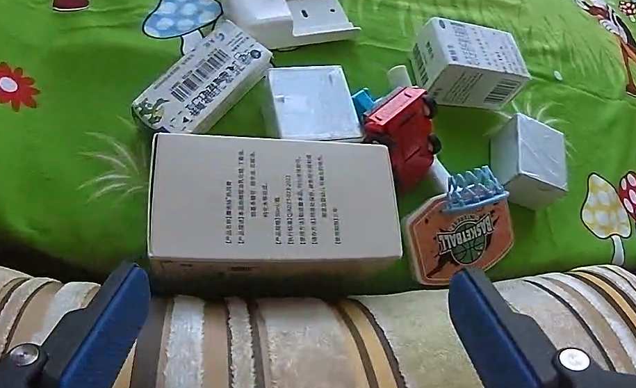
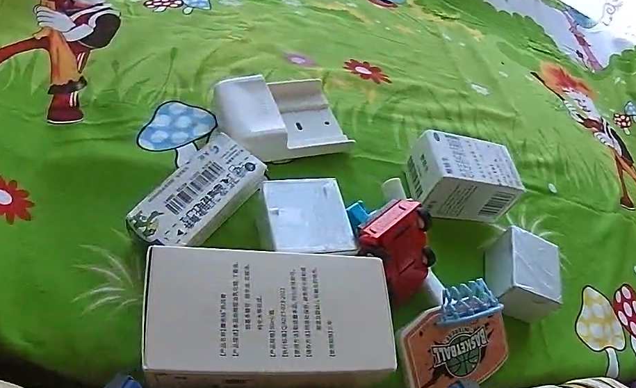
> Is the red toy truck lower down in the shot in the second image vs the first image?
yes
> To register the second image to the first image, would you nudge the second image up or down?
up
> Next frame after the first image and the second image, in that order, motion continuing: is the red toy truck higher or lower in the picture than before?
lower
